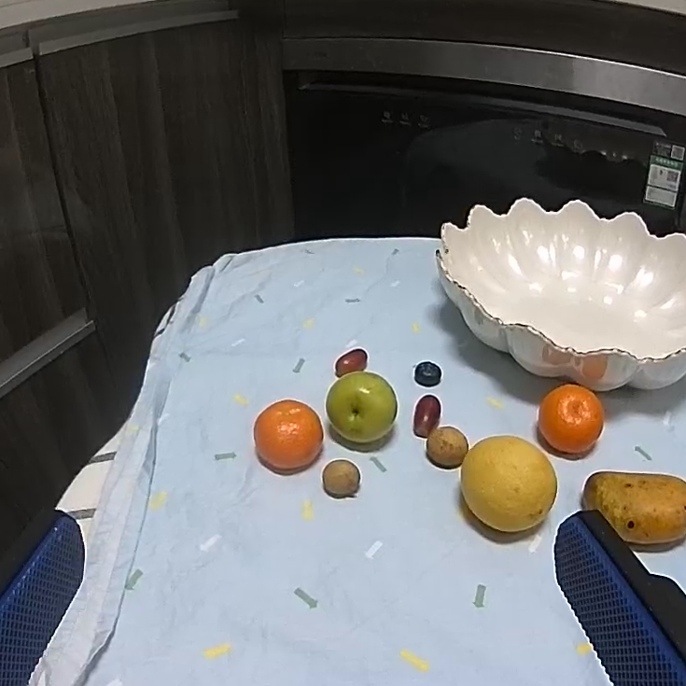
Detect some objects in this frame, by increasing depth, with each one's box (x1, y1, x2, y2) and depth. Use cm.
yellow round fruit: [460, 436, 557, 532]; 29.7 cm
orange tangerine: [539, 385, 604, 456]; 35.6 cm
orange tangerine: [253, 399, 324, 473]; 35.8 cm
green apple: [326, 371, 398, 444]; 37.0 cm

